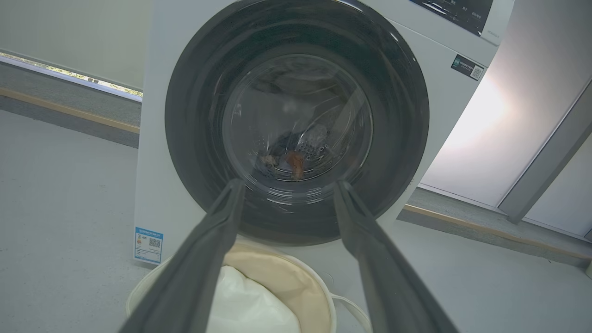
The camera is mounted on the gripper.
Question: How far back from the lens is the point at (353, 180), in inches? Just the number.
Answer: 20

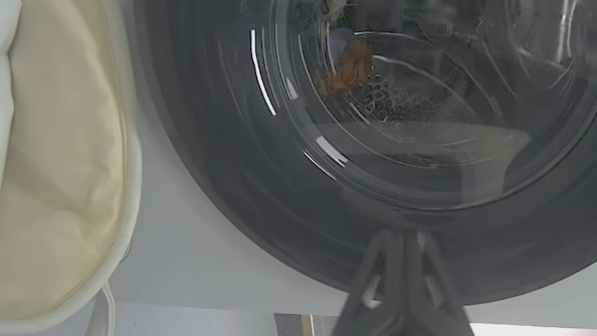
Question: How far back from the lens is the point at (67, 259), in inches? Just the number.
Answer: 17

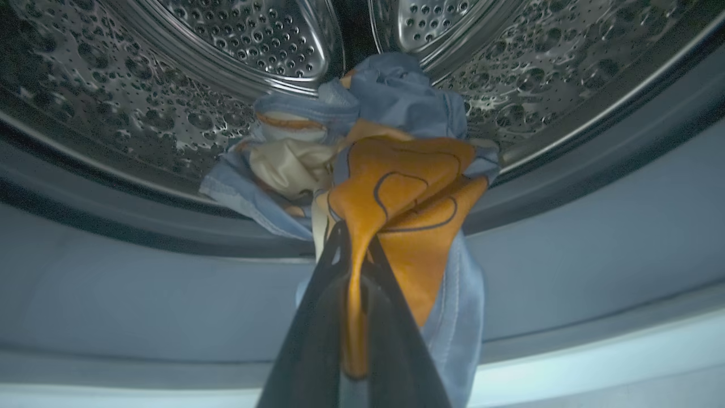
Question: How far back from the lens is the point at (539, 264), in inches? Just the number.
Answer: 5

